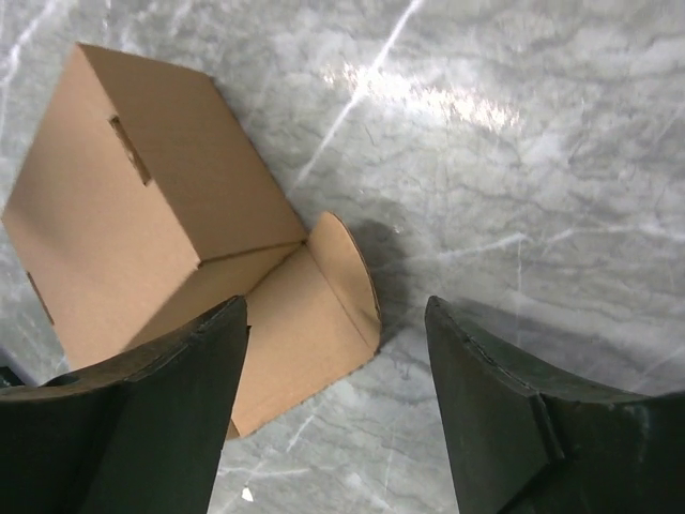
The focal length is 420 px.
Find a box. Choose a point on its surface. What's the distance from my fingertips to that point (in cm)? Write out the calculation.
Where the fingertips would meet: pixel (335, 307), depth ≈ 14.9 cm
Box: pixel (148, 214), depth ≈ 14.7 cm
Forward = object depth − fingertip depth = 14.7 − 14.9 = -0.2 cm
Right of the fingertips ≈ -6.6 cm
Down from the fingertips ≈ -3.3 cm
Total distance = √(forward² + right² + down²) = √((-0.2)² + (-6.6)² + (-3.3)²) = 7.4 cm
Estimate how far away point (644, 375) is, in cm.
13.0
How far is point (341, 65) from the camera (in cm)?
16.8
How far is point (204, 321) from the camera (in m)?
0.116
